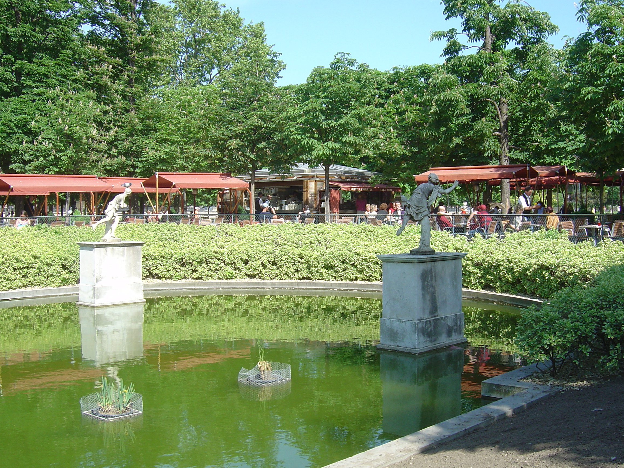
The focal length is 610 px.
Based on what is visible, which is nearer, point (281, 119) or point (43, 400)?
point (43, 400)

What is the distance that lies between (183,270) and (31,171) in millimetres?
17483

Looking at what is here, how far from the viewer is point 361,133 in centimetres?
3155

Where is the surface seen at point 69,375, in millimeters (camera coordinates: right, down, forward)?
(-3534, 2056, 8964)

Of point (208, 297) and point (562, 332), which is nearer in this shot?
point (562, 332)

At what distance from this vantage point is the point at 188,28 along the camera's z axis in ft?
188

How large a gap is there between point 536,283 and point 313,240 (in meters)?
6.88

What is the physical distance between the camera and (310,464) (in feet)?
19.0

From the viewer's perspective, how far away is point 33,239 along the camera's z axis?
56.0 ft

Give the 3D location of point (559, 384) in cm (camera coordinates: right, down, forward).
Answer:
(286, 174, 709)

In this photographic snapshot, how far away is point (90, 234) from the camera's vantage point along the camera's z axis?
19052mm

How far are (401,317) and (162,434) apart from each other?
460cm

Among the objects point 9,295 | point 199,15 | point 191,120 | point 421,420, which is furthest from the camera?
point 199,15

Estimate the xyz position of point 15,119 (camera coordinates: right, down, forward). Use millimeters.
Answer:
(-15116, -5844, 31393)

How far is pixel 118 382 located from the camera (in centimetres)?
774

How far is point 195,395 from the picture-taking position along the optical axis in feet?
26.1

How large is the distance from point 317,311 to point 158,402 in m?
6.71

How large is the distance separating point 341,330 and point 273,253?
22.6 feet

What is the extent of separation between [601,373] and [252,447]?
4.16 m

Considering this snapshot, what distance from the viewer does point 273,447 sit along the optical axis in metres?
6.21

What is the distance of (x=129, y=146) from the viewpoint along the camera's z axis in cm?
3518

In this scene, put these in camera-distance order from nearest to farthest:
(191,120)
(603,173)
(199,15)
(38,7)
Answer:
(603,173) < (38,7) < (191,120) < (199,15)

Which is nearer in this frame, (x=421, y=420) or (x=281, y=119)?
(x=421, y=420)
